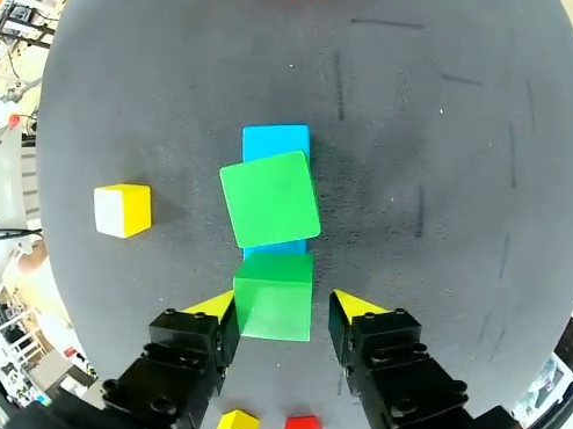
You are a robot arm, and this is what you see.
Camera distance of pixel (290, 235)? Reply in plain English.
About 83 mm.

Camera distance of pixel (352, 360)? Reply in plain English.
About 75 mm.

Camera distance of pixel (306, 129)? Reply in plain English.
About 103 mm.

